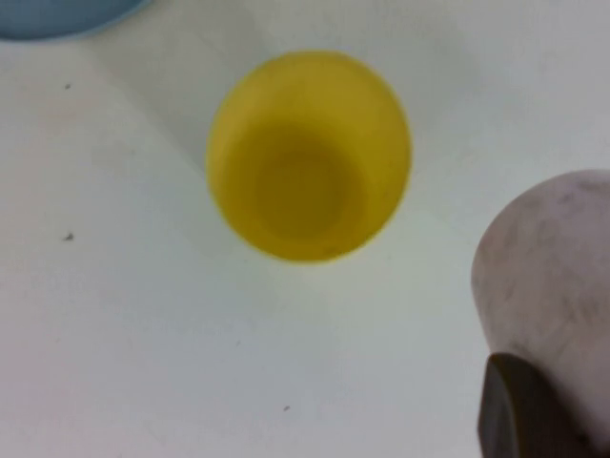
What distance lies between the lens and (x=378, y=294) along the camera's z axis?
0.30 meters

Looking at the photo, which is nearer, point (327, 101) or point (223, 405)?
point (327, 101)

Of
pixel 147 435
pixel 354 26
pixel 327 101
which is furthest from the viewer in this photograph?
pixel 354 26

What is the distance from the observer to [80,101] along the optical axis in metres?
0.30

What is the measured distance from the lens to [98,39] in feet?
1.00

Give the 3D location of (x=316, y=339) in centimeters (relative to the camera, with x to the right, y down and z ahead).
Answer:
(0.7, 5.0, 29.7)

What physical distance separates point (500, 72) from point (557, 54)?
0.106 ft

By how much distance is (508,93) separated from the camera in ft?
1.02

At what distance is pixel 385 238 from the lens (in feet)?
0.99

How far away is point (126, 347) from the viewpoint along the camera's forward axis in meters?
0.29

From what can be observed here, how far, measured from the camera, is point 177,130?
0.30m

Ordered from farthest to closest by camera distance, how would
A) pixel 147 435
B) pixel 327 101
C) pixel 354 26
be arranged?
pixel 354 26
pixel 147 435
pixel 327 101

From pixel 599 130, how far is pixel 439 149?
0.283ft

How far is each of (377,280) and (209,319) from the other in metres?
0.09

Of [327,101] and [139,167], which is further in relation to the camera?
[139,167]

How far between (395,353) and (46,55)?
23.8 cm

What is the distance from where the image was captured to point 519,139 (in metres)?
0.31

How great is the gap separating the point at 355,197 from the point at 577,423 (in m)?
0.20

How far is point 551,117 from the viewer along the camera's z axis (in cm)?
31.2

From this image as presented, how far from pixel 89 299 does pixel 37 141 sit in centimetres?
8.5

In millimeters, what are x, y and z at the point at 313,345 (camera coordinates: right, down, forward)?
(5, 54, 296)

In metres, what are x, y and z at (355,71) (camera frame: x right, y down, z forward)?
(0.020, -0.065, 0.221)

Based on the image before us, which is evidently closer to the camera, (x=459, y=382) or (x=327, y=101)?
(x=327, y=101)
